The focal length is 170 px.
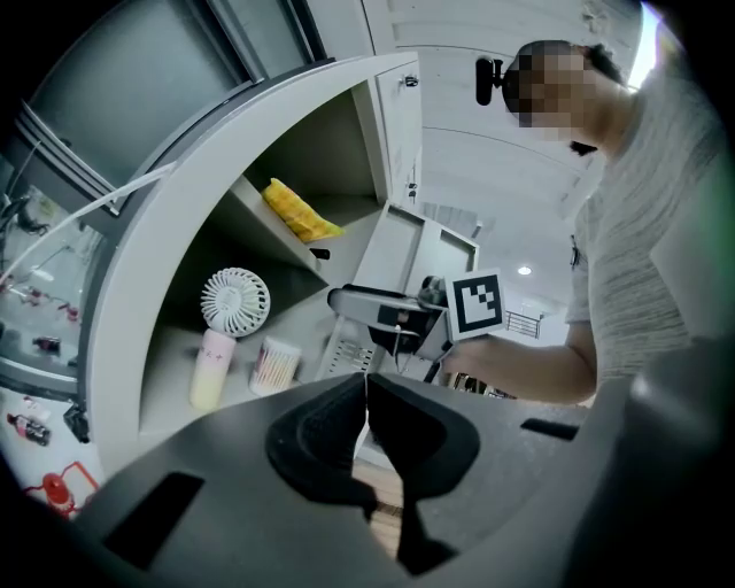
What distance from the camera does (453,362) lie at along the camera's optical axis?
0.192m

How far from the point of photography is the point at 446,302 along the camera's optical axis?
166 millimetres

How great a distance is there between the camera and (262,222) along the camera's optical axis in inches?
6.58

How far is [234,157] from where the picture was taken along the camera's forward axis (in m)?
0.074

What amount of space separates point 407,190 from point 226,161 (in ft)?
1.708

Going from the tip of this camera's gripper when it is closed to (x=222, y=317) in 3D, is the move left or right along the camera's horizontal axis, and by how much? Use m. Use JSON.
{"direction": "left", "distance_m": 0.130}

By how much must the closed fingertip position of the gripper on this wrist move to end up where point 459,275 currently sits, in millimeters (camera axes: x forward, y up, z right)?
(46, 70, 82)

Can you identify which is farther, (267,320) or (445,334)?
(267,320)

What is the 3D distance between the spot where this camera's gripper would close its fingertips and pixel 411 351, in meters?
0.096

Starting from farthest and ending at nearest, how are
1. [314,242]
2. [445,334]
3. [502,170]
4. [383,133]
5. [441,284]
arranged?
[502,170]
[314,242]
[383,133]
[441,284]
[445,334]

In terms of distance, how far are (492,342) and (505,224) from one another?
247.6 centimetres

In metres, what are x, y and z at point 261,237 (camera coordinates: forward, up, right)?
(0.220, 0.080, -0.152)

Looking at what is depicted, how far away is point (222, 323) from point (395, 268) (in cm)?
30.2

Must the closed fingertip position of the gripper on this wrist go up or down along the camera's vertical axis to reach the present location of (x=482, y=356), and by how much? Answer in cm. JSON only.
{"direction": "down", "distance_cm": 2.3}

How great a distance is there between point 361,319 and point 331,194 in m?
0.415

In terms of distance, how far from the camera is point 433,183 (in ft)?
5.762

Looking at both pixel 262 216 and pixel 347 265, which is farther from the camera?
pixel 347 265

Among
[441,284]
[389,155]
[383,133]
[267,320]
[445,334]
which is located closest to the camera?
[445,334]

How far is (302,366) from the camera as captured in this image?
303mm

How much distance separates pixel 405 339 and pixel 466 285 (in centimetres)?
9.2

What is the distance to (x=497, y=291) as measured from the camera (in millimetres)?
152

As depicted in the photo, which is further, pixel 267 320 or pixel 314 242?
pixel 314 242

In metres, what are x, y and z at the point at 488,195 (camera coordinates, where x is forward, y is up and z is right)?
(1.580, 1.100, 1.376)

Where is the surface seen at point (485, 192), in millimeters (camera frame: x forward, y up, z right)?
(1564, 1126, 1321)

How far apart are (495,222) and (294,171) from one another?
2.415 meters

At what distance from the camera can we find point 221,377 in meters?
0.118

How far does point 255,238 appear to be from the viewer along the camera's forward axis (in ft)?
0.792
